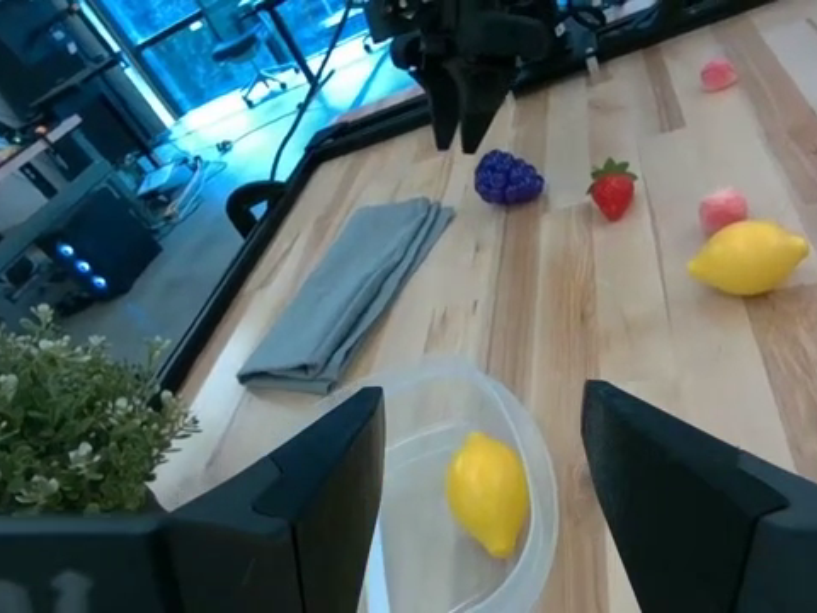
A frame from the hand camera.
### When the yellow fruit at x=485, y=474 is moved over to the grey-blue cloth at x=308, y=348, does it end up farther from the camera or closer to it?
farther

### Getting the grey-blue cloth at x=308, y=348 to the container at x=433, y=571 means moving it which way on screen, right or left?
right

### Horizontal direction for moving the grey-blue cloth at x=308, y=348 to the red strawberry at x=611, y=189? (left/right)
right

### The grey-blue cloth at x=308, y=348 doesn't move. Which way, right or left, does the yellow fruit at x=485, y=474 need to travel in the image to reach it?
left

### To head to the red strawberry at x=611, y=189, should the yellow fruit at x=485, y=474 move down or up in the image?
up

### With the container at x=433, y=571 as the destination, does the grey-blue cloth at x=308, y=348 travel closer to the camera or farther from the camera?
closer

